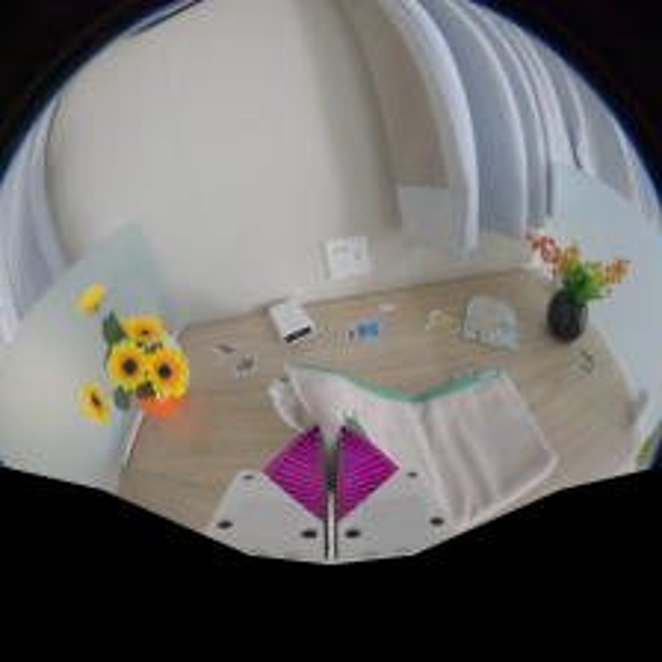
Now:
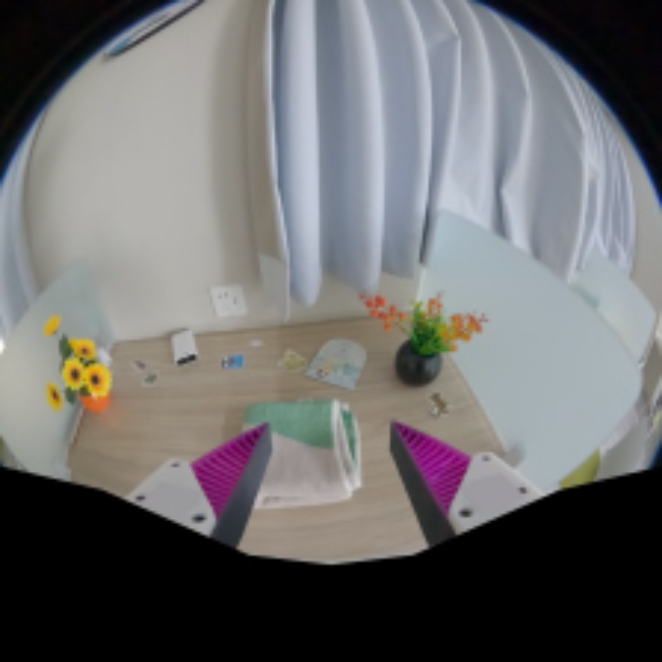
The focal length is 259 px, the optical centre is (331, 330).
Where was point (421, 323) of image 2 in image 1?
[573, 270]
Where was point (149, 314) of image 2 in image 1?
[234, 285]
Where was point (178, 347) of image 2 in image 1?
[283, 320]
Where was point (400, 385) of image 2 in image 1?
[555, 341]
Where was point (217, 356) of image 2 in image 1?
[340, 326]
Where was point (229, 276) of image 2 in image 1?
[350, 227]
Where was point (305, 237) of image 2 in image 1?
[469, 165]
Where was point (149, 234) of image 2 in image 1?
[234, 179]
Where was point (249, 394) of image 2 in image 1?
[403, 368]
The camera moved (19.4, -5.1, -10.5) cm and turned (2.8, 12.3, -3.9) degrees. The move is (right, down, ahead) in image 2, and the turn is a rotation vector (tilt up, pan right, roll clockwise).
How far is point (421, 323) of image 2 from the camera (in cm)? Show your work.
In image 1: (573, 270)
Lens distortion: too large to triangulate
Depth by eye ≈ 48.4 cm
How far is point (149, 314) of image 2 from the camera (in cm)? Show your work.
In image 1: (234, 285)
Lens distortion: too large to triangulate
Depth by eye ≈ 60.2 cm
